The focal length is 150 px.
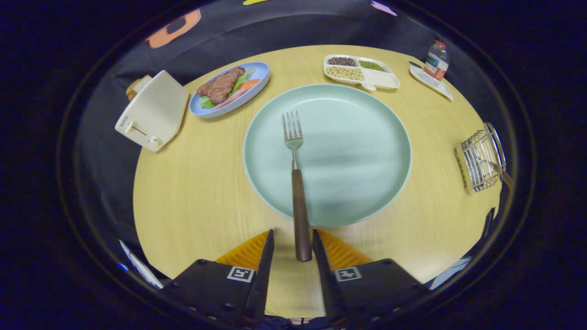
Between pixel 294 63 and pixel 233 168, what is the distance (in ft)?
1.135

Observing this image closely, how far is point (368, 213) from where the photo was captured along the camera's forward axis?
0.132 metres

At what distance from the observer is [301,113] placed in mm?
205

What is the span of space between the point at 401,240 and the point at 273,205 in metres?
0.165

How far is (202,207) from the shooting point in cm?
18.0

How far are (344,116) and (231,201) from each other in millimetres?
207

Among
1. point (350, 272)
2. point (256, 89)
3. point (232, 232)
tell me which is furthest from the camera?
point (256, 89)

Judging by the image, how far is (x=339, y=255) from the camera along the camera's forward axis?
9.0cm

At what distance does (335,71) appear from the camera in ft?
0.754

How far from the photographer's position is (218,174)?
19.6 cm

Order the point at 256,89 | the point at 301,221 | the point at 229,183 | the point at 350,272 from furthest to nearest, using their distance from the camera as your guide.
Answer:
the point at 256,89 > the point at 229,183 > the point at 301,221 > the point at 350,272

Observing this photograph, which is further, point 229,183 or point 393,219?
point 229,183

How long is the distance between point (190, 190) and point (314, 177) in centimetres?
20.1

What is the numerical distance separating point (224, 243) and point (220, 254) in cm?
2.5

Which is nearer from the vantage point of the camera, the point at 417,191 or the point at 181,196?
the point at 417,191

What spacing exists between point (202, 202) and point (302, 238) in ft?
0.530

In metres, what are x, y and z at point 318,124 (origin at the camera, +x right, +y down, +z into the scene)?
(0.029, -0.069, 0.195)

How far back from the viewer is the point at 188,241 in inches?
6.33

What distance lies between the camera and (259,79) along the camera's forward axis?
0.829 ft

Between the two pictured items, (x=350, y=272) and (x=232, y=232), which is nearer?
(x=350, y=272)

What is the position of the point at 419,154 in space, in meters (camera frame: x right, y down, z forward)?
(0.178, -0.023, 0.160)

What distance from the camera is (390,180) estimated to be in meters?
0.149

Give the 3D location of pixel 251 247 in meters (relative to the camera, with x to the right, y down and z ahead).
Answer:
(-0.041, 0.079, 0.106)
